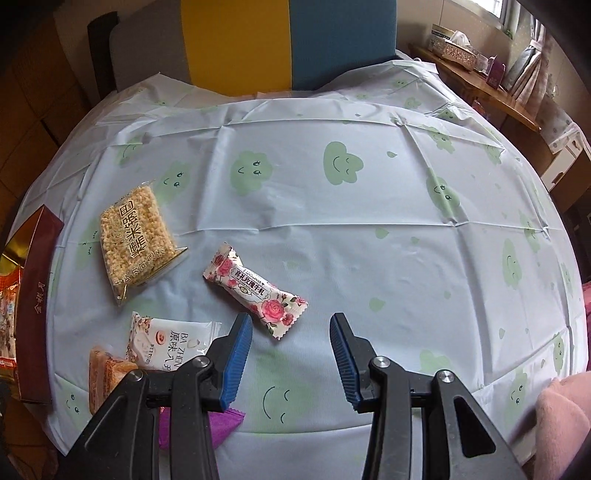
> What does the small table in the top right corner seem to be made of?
It seems to be made of wood.
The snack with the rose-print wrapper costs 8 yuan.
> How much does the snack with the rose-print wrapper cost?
8 yuan
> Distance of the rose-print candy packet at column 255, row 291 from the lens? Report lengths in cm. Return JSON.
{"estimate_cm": 15.6}
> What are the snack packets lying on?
A white sheet with green smiley shapes
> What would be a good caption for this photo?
Two black gripper arms with blue tips reach toward wrapped snacks scattered on a pale printed sheet.
